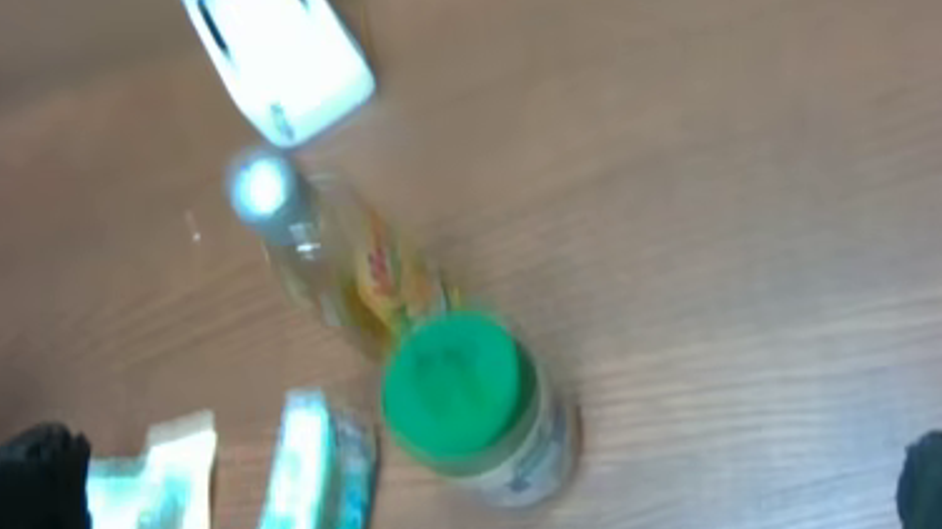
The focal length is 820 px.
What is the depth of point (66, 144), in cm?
70.9
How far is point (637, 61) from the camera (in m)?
0.51
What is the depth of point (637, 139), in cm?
48.0
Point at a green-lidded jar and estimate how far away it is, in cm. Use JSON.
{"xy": [479, 414], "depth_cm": 33.1}
